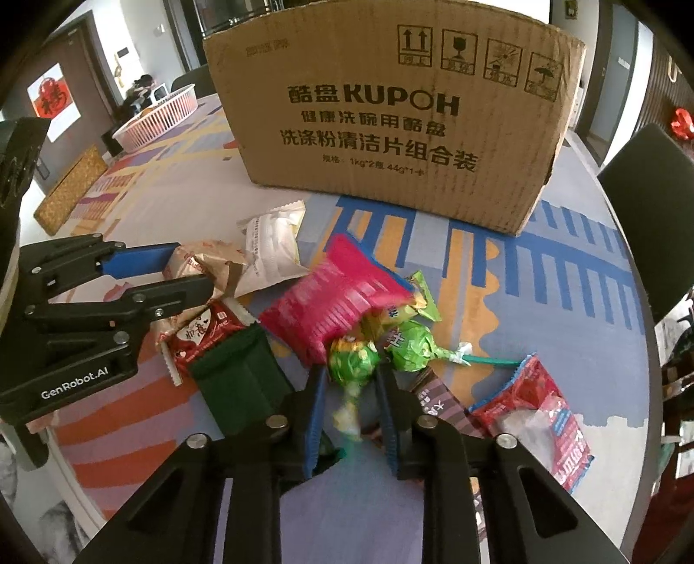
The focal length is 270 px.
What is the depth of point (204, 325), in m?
0.137
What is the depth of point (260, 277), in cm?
14.8
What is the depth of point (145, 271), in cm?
13.0
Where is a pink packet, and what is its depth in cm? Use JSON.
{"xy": [321, 308], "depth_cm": 11.5}
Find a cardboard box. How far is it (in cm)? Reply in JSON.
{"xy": [439, 106], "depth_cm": 10.8}
